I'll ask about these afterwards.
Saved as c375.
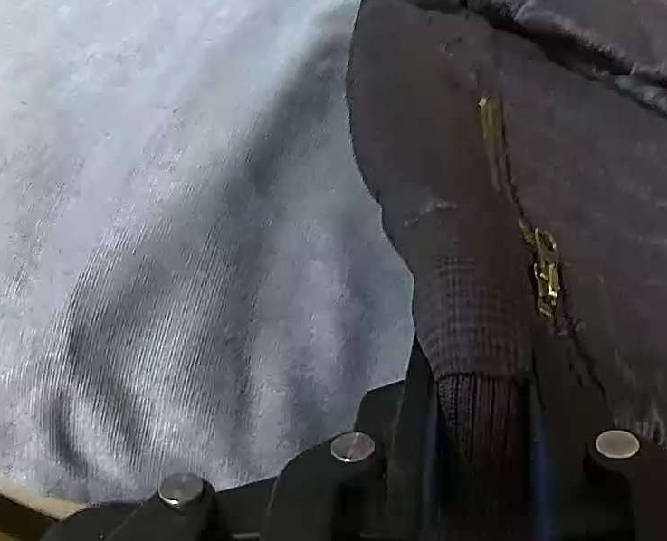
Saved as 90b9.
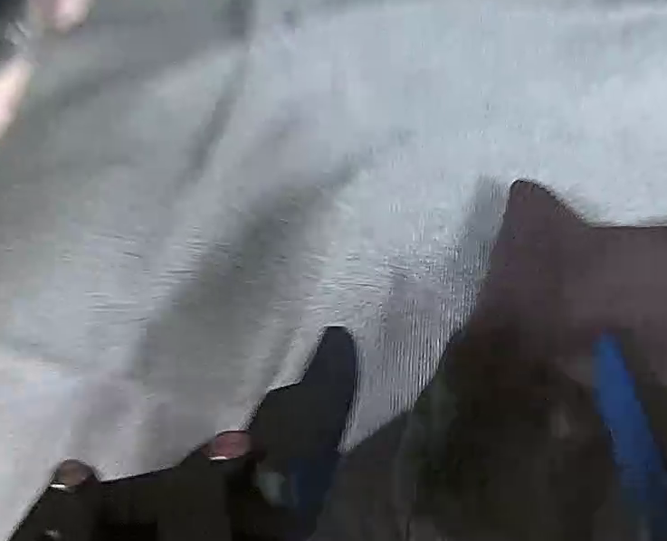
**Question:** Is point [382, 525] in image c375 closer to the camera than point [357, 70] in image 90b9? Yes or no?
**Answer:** yes

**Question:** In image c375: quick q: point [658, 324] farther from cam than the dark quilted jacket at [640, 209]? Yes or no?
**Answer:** no

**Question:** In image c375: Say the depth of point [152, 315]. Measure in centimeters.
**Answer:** 20

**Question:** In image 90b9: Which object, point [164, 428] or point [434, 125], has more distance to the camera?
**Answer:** point [434, 125]

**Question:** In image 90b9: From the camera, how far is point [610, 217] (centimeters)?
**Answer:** 21

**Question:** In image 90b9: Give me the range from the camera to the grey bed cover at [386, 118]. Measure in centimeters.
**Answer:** 25

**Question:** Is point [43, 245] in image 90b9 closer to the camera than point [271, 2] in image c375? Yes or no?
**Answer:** yes

